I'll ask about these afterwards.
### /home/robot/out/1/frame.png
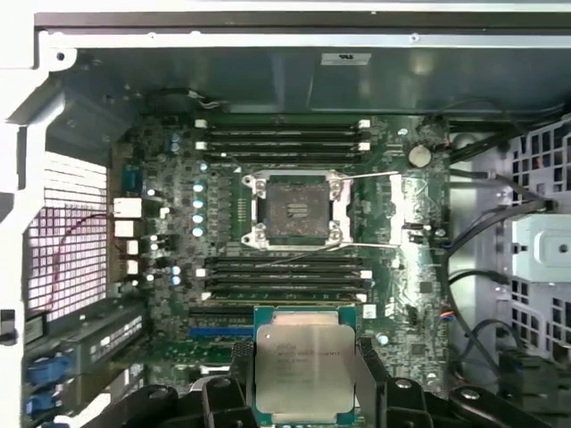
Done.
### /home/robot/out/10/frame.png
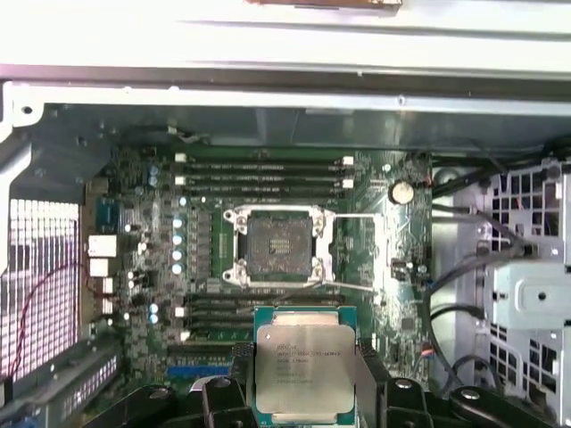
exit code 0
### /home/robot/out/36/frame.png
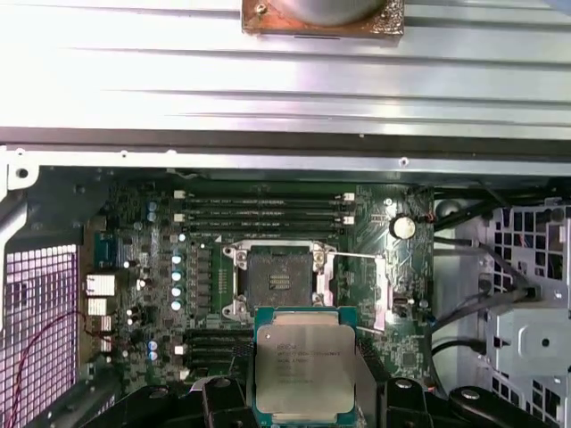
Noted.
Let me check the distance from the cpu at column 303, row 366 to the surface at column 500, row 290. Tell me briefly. Approximately 10.1 inches.
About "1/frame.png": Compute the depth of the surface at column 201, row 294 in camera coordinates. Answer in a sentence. The camera is 13.0 inches from the surface at column 201, row 294.
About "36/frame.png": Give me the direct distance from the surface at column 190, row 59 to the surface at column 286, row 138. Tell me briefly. Close to 2.4 inches.
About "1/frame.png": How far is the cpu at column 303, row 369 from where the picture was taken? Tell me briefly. 6.0 inches, roughly.
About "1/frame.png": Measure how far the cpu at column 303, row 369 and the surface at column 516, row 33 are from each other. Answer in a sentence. My estimate is 7.9 inches.
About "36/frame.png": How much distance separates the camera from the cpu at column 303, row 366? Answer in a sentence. The cpu at column 303, row 366 sits about 6.0 inches away.
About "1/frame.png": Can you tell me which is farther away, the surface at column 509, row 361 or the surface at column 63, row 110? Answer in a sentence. That would be the surface at column 509, row 361.
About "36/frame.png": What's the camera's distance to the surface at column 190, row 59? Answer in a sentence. It's about 6.7 inches away.
